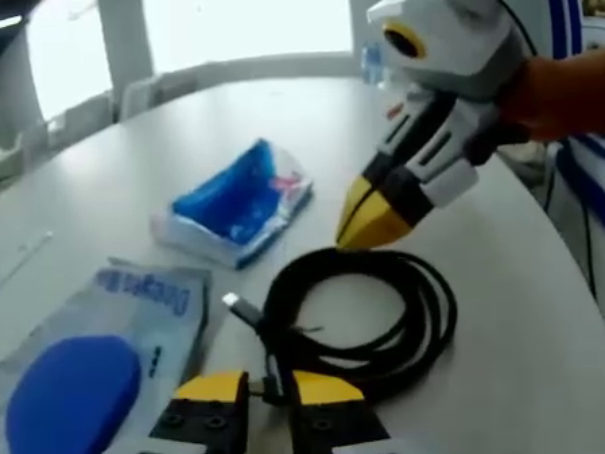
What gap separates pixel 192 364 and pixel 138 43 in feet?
9.764

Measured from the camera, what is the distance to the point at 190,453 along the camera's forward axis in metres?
0.051

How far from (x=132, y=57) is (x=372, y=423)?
3.094 metres

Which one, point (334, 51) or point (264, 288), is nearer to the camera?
point (264, 288)

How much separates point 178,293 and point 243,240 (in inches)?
2.67

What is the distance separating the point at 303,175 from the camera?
313 mm

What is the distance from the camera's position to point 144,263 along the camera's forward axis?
200 millimetres

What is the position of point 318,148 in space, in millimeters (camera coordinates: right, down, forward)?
(24, -110, 395)

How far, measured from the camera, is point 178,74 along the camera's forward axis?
213.6cm

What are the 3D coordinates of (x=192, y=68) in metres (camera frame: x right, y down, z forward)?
(-0.906, -1.414, 2.087)

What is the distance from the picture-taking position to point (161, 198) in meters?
0.293

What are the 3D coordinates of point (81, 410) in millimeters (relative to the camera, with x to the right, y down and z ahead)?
(-106, 89, 86)

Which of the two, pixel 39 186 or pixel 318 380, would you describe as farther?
pixel 39 186

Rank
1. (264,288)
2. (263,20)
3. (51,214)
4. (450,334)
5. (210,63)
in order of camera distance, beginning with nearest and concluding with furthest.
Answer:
1. (450,334)
2. (264,288)
3. (51,214)
4. (263,20)
5. (210,63)

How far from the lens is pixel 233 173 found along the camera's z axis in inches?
9.23

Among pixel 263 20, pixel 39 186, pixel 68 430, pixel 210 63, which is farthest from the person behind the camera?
pixel 210 63

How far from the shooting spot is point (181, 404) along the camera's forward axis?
0.235ft

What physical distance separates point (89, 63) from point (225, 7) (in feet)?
5.832

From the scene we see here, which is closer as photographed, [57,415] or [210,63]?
[57,415]

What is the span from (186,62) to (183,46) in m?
0.161

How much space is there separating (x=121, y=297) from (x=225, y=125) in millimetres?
484

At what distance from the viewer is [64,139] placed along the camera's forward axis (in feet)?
5.521

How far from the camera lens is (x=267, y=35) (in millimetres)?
1847
